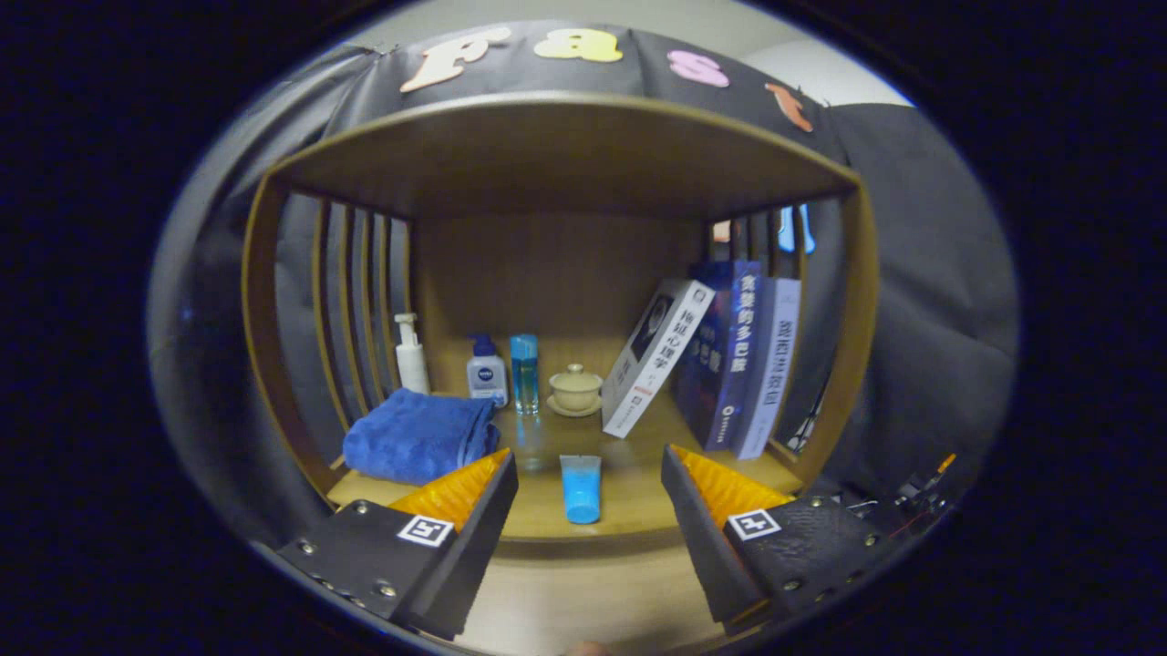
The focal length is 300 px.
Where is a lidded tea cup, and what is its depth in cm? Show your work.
Position in the image: (575, 390)
Edges: (551, 389), (599, 391)
Size in the image = sqrt((599 - 551)^2 + (391 - 389)^2) = 48 px
Real size: about 7.0 cm
Depth = focal length * real size / size in the image = 300 * 7.0 / 48 = 43.8 cm
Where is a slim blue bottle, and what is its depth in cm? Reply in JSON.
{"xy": [524, 372], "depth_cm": 42.6}
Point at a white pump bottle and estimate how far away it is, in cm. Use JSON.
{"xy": [410, 355], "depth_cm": 38.8}
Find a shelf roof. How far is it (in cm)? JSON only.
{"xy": [565, 150], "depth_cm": 21.8}
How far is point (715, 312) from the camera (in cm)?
33.9
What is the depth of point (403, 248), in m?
0.41
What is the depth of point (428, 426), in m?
0.28
